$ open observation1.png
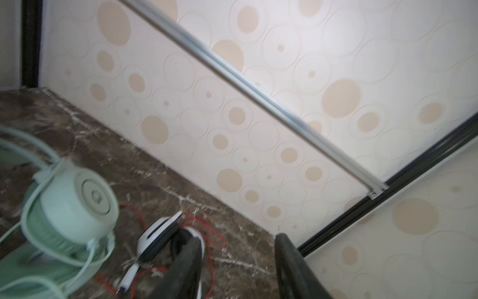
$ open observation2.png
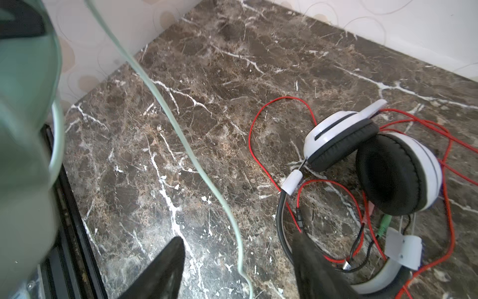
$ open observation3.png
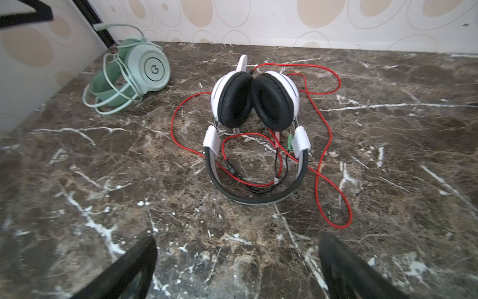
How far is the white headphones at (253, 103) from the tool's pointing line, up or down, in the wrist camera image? Offset is 1.1cm up.
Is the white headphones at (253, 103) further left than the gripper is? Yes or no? no
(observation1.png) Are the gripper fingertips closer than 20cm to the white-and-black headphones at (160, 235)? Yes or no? no
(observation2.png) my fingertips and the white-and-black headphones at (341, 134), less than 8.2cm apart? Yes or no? no
